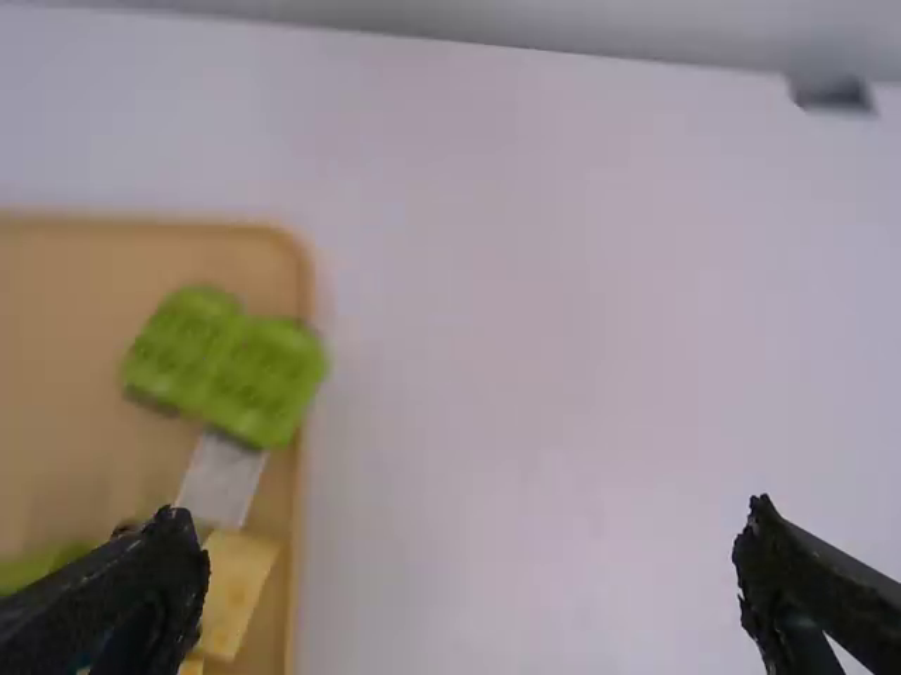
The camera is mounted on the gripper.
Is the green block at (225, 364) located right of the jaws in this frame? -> Nope.
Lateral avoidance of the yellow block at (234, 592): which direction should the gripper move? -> Right.
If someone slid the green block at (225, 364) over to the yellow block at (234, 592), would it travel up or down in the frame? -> Down.
